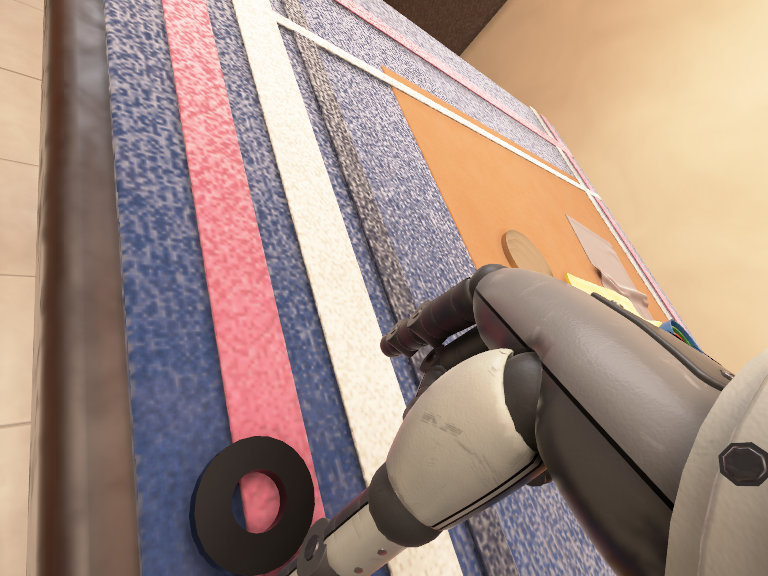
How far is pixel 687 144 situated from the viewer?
1414 mm

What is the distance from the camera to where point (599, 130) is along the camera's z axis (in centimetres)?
162.9

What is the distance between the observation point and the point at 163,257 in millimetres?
225

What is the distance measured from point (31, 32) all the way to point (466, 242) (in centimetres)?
140.9

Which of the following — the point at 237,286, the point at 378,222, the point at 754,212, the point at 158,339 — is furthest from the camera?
the point at 754,212

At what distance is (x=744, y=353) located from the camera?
1.280m

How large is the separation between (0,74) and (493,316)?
1.431 meters

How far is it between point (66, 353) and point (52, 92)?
0.580 ft

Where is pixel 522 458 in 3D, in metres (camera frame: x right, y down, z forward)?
(0.024, 0.030, 0.071)

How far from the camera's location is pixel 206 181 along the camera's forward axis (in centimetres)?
26.6

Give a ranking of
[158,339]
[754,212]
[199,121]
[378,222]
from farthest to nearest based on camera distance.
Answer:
[754,212] > [378,222] > [199,121] > [158,339]

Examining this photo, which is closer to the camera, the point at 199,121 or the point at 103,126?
the point at 103,126

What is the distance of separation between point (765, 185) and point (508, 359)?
5.553ft

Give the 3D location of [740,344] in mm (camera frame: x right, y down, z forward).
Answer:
(1133, 180, 1287)

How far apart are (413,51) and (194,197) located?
60.9cm

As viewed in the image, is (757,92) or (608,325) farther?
(757,92)

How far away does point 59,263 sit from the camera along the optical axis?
0.661 ft

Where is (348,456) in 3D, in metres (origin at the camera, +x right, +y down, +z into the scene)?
(-0.021, 0.097, 0.234)

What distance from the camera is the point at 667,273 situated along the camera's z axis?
1.438 m

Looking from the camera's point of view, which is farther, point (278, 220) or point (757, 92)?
point (757, 92)

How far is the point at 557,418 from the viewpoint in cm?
6.3

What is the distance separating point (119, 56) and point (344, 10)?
1.440ft

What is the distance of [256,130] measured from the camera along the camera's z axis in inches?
13.12
